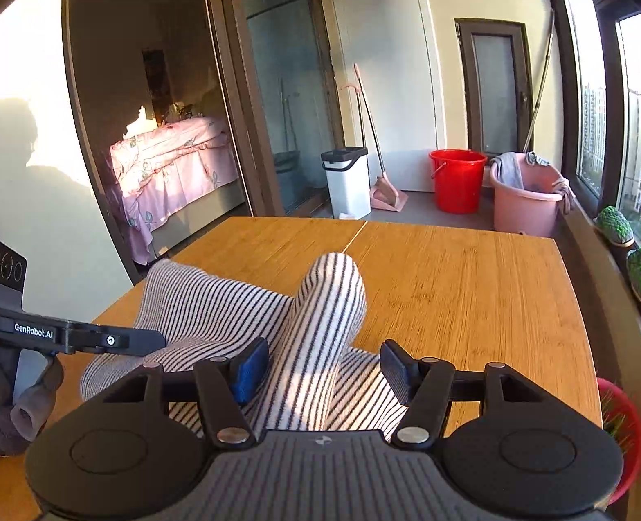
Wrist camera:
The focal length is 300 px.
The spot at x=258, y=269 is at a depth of 366 millimetres.
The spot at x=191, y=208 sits 1720 millimetres from the camera.
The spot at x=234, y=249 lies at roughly 433 millimetres from the camera.
